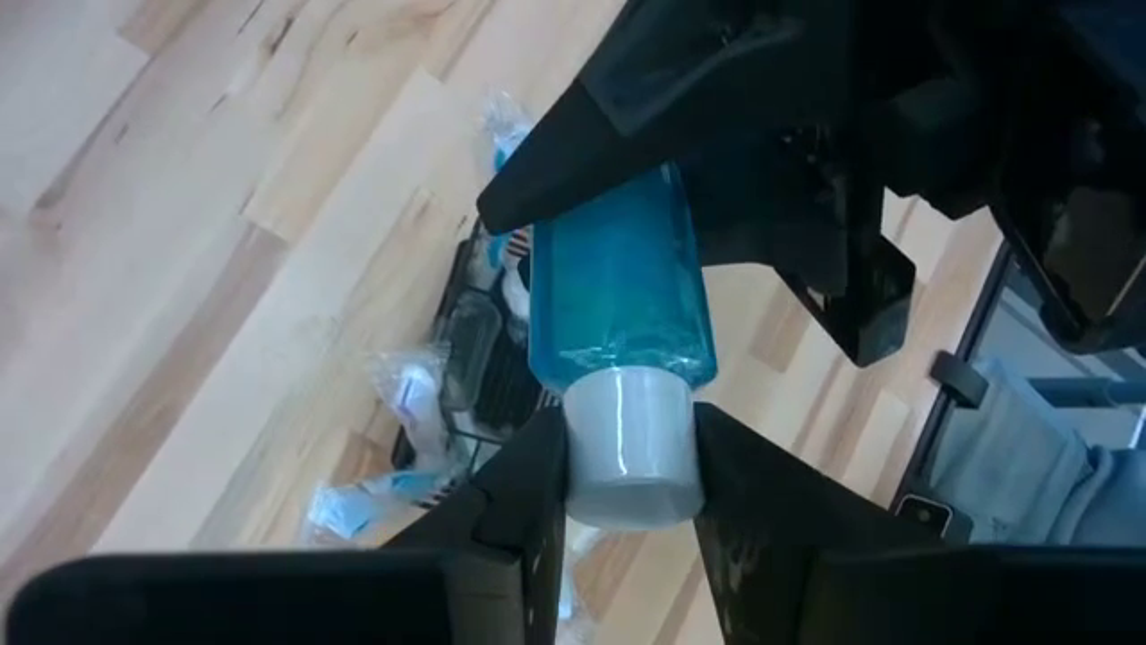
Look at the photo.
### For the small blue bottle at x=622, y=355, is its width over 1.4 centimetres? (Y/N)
Y

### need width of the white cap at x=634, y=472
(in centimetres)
2.0

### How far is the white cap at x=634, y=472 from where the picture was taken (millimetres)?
84

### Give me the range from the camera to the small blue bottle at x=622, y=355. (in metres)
0.098

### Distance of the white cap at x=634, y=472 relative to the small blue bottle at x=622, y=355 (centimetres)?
2.1

